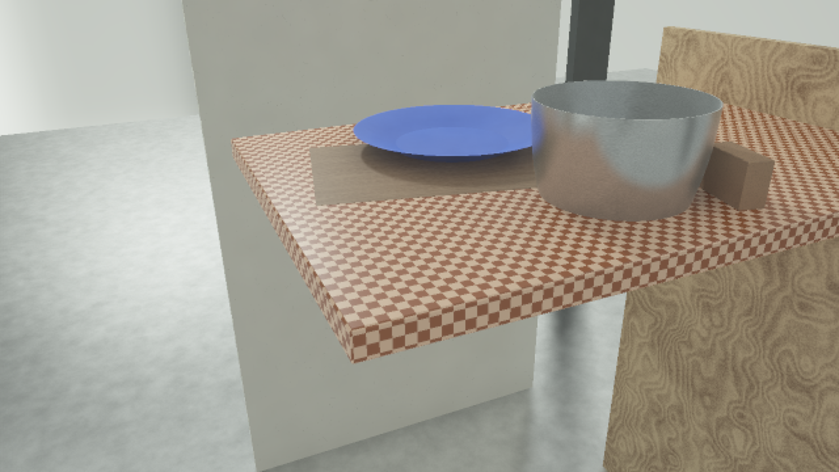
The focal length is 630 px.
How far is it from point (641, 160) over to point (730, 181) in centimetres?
12.9 centimeters

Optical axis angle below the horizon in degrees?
24°

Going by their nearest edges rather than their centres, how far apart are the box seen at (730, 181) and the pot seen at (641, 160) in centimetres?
1.0 centimeters

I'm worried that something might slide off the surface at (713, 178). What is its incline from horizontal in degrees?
90°

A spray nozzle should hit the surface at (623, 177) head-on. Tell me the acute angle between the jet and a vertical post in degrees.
83°

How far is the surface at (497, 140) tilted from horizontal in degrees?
1°

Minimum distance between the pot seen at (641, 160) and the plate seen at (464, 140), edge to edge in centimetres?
3.5 centimeters

